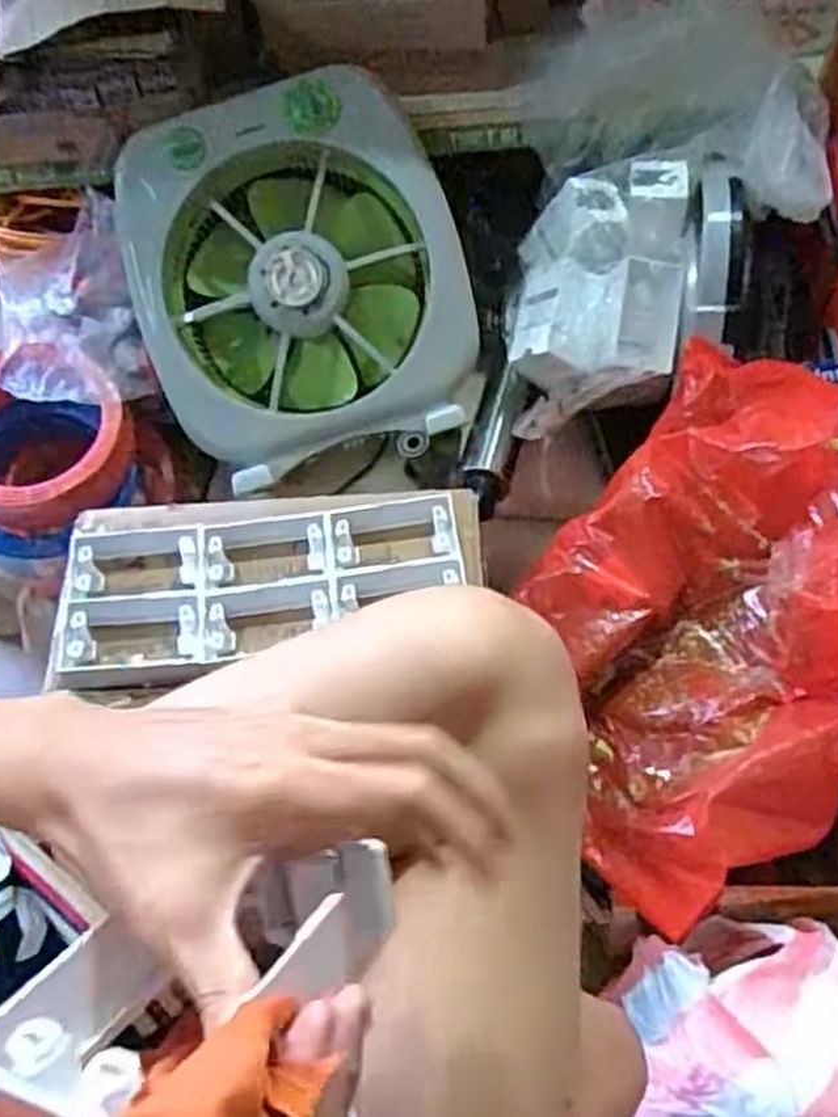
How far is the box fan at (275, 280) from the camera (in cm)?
102.3
